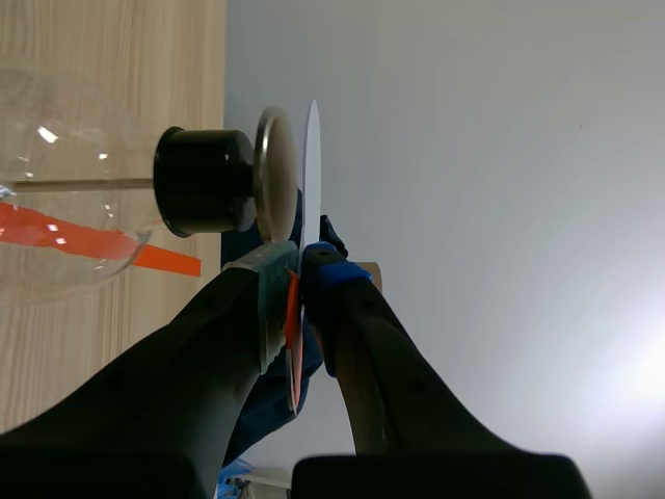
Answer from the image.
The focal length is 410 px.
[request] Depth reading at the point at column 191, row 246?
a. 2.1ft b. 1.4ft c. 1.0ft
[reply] b.
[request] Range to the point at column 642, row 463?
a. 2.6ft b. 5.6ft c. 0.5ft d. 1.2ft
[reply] b.
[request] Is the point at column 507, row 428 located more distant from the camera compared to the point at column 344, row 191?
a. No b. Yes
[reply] b.
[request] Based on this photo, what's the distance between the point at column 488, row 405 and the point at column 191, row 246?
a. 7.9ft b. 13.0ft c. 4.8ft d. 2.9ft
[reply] c.
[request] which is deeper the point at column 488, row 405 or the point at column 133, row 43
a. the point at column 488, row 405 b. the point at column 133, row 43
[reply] a.
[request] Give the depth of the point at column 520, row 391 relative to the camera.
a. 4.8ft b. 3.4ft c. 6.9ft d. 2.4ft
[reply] a.
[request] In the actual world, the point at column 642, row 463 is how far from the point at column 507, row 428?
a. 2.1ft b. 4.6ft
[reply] a.
